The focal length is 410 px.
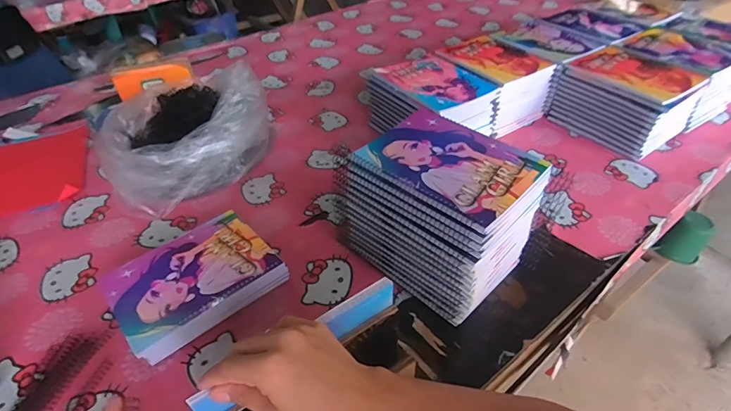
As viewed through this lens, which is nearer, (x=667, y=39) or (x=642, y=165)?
(x=642, y=165)

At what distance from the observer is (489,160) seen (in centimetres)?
50.5

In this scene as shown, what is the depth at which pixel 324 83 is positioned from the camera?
1065 millimetres

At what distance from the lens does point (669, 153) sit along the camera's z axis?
0.821m

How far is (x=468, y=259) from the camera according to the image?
45.0cm

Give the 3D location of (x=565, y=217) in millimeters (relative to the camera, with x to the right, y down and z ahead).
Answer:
(329, 20, 680)

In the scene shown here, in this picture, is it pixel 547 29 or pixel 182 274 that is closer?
pixel 182 274

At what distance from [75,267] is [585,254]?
778 mm

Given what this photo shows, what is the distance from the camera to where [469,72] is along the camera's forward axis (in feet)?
2.697

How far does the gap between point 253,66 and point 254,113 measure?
524 mm

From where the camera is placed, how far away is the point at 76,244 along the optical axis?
2.207ft

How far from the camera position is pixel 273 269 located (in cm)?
55.3

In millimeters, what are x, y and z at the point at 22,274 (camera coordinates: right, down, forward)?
(-523, 106, 630)

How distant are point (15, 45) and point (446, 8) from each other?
5.262 feet

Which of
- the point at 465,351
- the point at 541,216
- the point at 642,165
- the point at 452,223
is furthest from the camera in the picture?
the point at 642,165

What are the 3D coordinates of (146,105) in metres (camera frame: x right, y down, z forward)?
(-0.422, -0.192, 0.800)

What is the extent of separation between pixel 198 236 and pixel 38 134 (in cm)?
64.1

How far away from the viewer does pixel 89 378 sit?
49.8 cm

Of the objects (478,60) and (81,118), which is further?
(81,118)

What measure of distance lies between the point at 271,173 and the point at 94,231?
12.24 inches

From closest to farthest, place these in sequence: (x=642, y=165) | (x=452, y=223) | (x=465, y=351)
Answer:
(x=452, y=223) → (x=465, y=351) → (x=642, y=165)

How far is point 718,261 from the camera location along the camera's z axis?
183.6 centimetres

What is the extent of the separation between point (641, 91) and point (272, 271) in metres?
0.722
